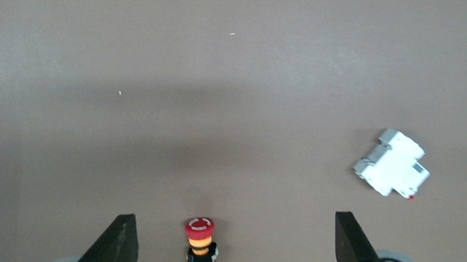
to reach the white plastic circuit breaker near (390, 168) do the jaws go right? (yes/no)
Answer: yes
Tell me the along-axis distance from the gripper's tips to the white plastic circuit breaker near (390, 168). No need to be exact.
Answer: roughly 250 mm
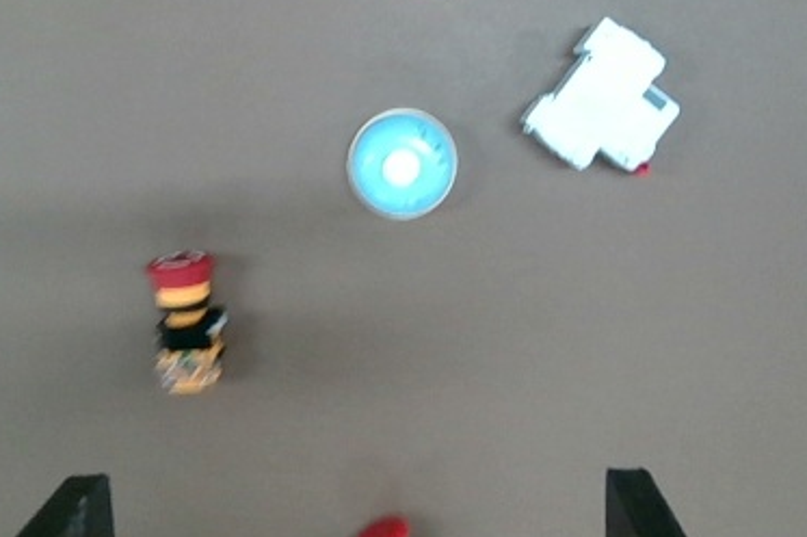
to reach the white plastic circuit breaker near (609, 111) do the jaws go right? (yes/no)
Answer: yes
Tell me the along-axis distance from the gripper's tips to the white plastic circuit breaker near (609, 111). No need to be exact.
Answer: roughly 310 mm
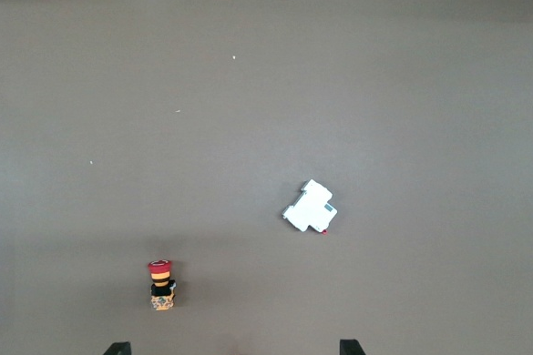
to reach the white plastic circuit breaker near (312, 212) do the jaws go right? (yes/no)
Answer: yes
Tell me the along-axis distance from the gripper's tips to the white plastic circuit breaker near (312, 212). No need to be exact.
Answer: roughly 403 mm
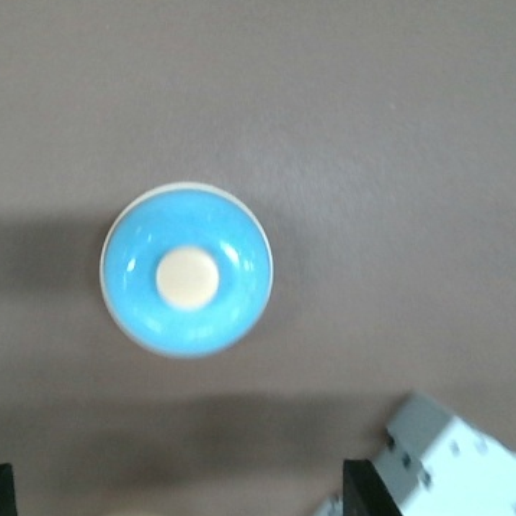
to reach the white plastic circuit breaker near (450, 476) do the jaws go right? (yes/no)
Answer: yes
Tell me the along-axis distance from the gripper's tips to the white plastic circuit breaker near (450, 476). No need to be exact.
Answer: roughly 23 mm
